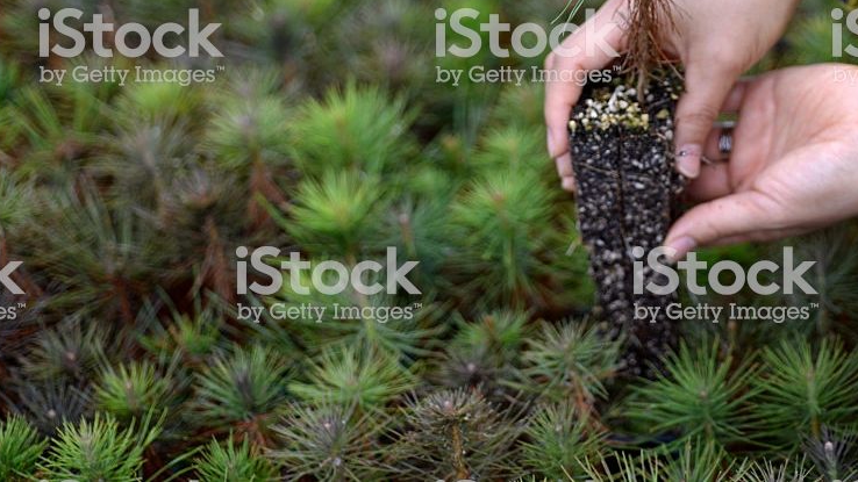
1. Quick check: width of the dark soil plug? [cm] Use a full sentence.
The real width of the dark soil plug is roughly 4.5 cm.
2. Please, the length of the dark soil plug? [cm] Use a full sentence.
The longest measurement of the dark soil plug is around 14.0 cm.
3. What distance separates the dark soil plug from the camera? [cm] Use a full sentence.
The distance between the camera and the dark soil plug comes out to 71.1 cm.
